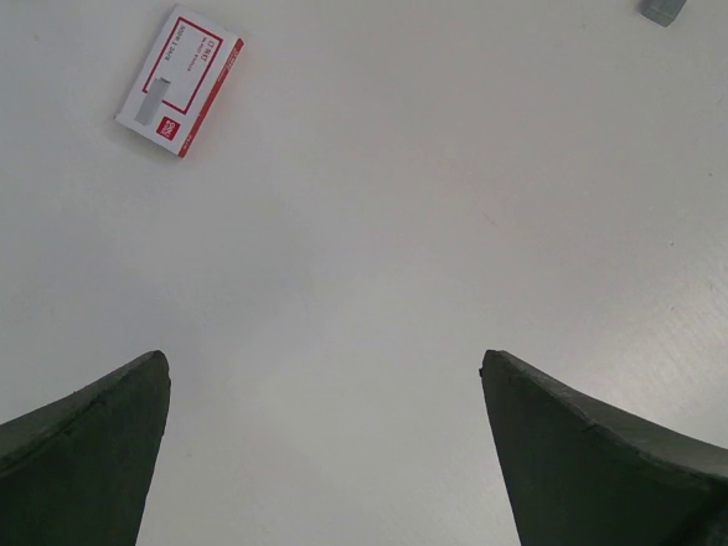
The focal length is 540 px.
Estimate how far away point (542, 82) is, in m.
0.265
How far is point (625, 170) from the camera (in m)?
0.262
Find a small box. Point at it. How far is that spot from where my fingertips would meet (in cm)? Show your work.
Where the fingertips would meet: at (325, 364), depth: about 14.9 cm
Small box: at (195, 52), depth: about 27.3 cm
Ahead = object depth - fingertip depth = 27.3 - 14.9 = 12.4 cm
Right of the fingertips: about -6.9 cm
Down from the fingertips: about -14.5 cm
Total distance = sqrt(ahead^2 + right^2 + down^2) = sqrt(12.4^2 + (-6.9)^2 + (-14.5)^2) = 20.3 cm
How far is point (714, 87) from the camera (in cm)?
25.6
